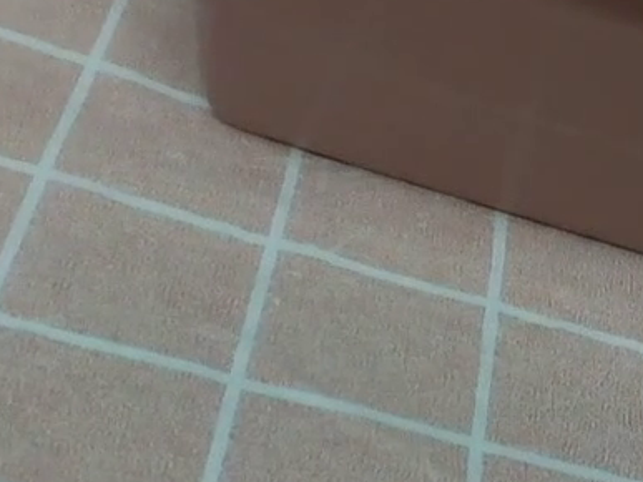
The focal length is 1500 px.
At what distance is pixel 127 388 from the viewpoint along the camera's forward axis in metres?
0.270

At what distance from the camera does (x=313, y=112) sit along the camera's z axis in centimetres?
31.6

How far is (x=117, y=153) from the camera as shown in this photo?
315mm

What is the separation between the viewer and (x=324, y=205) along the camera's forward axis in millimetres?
319

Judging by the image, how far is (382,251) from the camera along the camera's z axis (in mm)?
313

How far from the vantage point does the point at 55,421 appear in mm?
261

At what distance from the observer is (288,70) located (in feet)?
1.006

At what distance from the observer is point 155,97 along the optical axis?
1.086 feet

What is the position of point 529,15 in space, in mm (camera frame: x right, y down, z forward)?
(38, -41, 278)

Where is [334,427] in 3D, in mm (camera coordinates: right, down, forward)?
(2, 34, 275)

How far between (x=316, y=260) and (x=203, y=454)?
5.8 cm

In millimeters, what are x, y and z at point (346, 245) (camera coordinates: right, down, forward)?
(5, 1, 312)

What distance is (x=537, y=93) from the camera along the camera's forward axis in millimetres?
295
